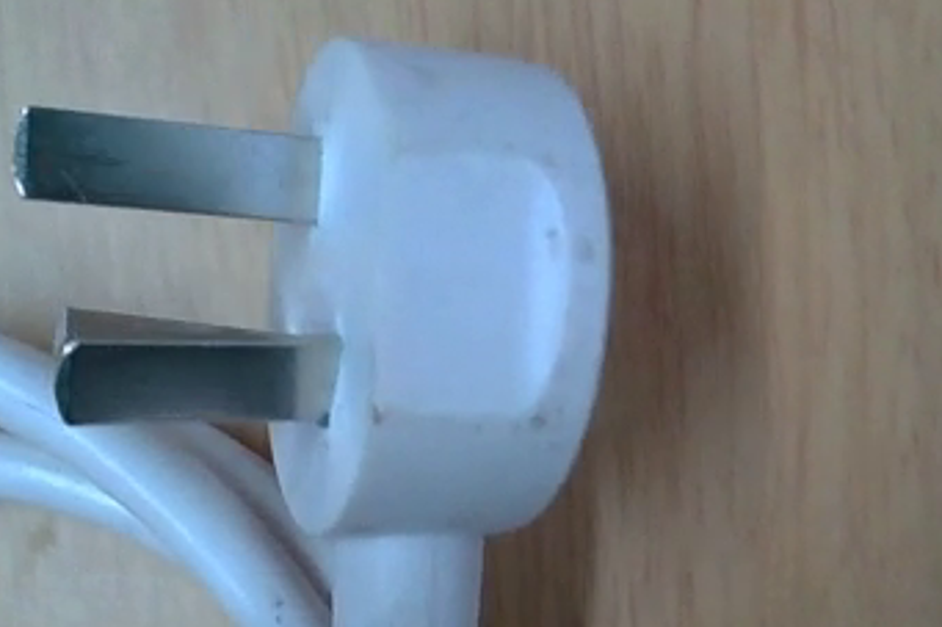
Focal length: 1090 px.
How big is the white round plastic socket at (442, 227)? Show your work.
True size ~ 3.4 cm
Edge pixels: (437, 530), (445, 50)
Apparent size = sqrt((445 - 437)**2 + (530 - 50)**2) = 480 px
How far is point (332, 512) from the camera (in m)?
0.076
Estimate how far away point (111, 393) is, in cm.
7.2
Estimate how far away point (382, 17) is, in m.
0.102
